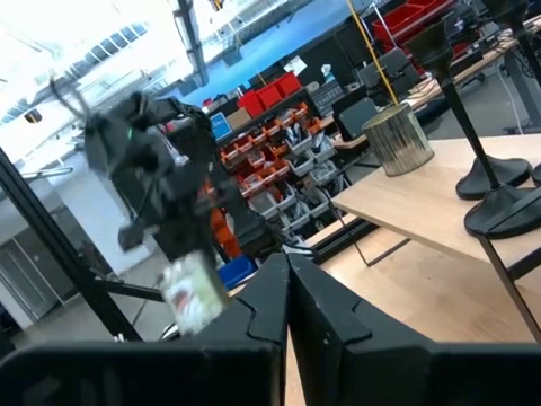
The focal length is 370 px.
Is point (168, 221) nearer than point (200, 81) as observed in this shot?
Yes

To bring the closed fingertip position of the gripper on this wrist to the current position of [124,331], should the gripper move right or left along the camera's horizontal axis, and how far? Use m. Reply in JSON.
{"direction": "left", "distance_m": 0.324}

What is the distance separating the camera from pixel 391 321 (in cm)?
6.5

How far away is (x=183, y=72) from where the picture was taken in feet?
12.989

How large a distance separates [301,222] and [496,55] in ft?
5.265

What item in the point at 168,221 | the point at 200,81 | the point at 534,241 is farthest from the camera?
the point at 200,81

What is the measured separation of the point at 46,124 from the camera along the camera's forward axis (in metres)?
3.758

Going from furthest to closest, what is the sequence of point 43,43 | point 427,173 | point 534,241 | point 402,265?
1. point 43,43
2. point 402,265
3. point 427,173
4. point 534,241

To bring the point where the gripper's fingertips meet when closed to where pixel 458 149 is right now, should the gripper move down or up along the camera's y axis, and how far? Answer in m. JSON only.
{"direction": "up", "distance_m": 0.095}

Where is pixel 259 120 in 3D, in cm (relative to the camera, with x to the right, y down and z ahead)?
(-7.5, -54.2, 239.0)

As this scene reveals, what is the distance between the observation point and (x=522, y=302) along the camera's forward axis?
0.271m

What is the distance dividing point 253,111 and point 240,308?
2.400 metres

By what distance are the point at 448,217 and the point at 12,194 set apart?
2.495 ft

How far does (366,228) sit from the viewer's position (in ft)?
2.672

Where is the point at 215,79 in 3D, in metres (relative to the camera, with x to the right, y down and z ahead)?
(-0.614, -1.369, 4.013)

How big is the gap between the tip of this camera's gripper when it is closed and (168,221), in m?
0.389

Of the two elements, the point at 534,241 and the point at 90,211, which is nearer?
the point at 534,241

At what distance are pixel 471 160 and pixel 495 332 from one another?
20.2 centimetres

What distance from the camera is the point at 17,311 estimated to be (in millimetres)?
3967

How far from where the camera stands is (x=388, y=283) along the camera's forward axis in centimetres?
60.1

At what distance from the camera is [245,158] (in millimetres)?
2437

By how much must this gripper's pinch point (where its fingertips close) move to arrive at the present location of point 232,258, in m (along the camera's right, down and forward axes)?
(-0.302, 0.413, 2.703)

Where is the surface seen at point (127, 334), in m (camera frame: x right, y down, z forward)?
(-0.314, 0.288, 0.776)

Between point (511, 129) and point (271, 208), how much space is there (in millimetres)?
2114

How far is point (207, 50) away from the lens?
3.944 metres

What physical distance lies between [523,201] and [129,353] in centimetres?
34.4

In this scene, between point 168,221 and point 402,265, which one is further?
point 402,265
